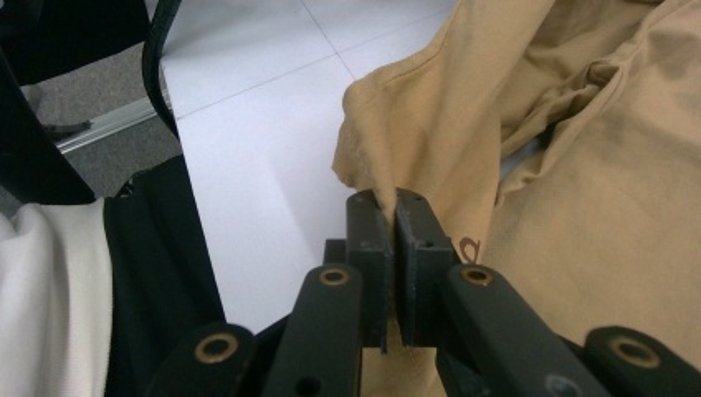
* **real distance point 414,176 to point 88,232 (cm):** 27
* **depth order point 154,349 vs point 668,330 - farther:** point 154,349
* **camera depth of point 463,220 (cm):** 15
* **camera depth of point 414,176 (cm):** 15
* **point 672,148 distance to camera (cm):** 17
